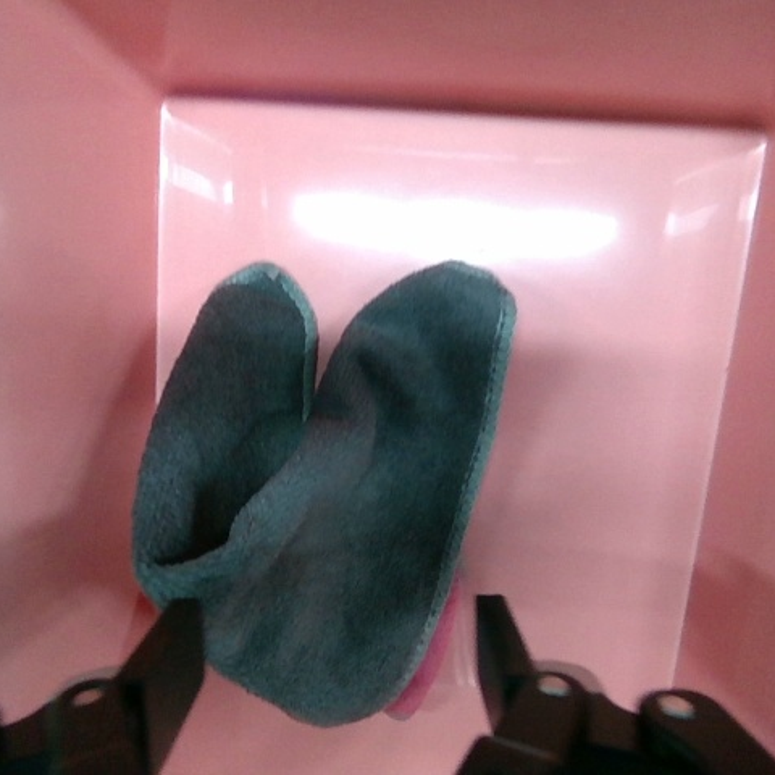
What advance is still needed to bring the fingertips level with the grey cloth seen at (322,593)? Roughly 0.7 inches.
